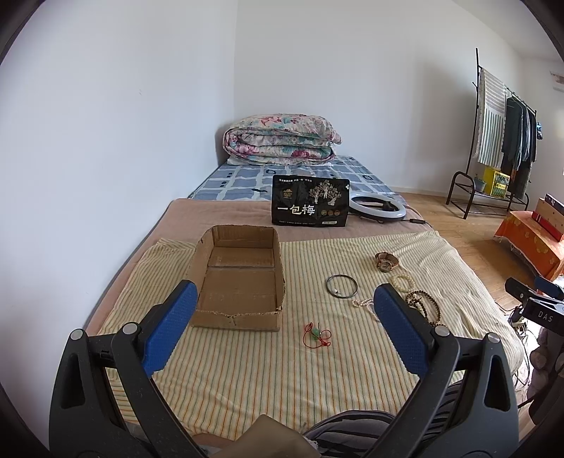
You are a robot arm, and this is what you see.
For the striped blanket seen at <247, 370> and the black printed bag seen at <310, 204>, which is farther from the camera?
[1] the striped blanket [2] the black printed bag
[2] the black printed bag
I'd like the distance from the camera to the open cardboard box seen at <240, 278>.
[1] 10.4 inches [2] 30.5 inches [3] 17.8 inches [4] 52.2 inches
[3] 17.8 inches
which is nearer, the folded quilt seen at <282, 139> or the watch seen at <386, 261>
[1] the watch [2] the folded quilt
[1] the watch
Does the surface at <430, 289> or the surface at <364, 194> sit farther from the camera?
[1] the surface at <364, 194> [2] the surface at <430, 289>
[1] the surface at <364, 194>
